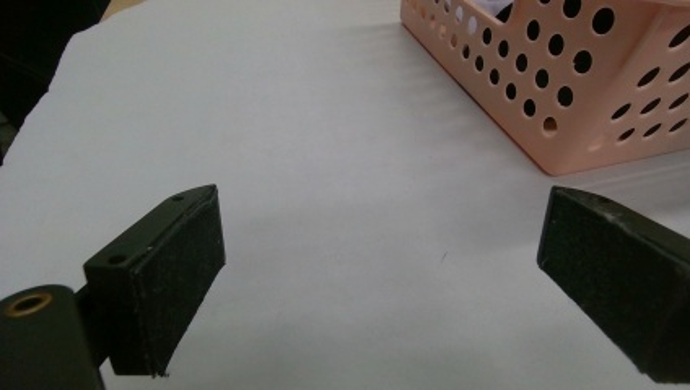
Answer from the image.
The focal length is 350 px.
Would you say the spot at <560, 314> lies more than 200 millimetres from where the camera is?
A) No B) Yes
A) No
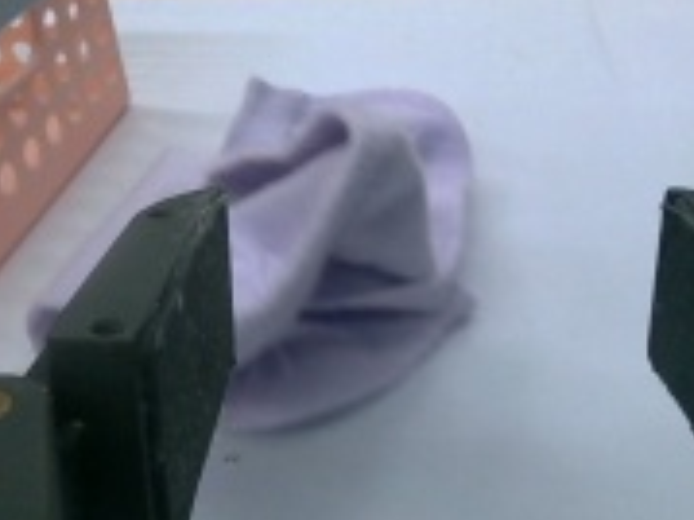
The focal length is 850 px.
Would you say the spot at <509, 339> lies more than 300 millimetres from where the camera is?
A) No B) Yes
A) No
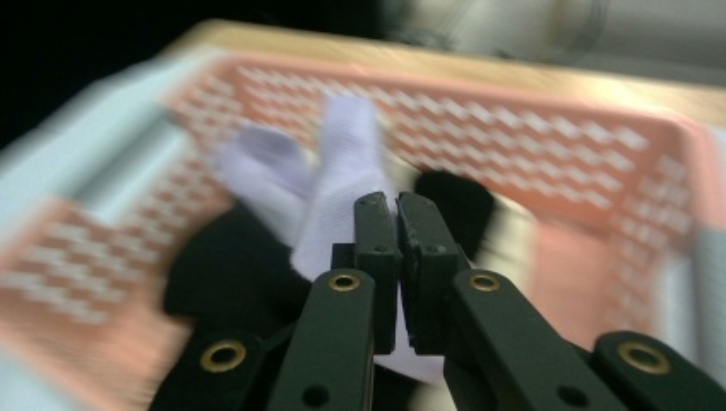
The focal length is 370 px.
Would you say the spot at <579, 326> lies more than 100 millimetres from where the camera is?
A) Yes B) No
A) Yes
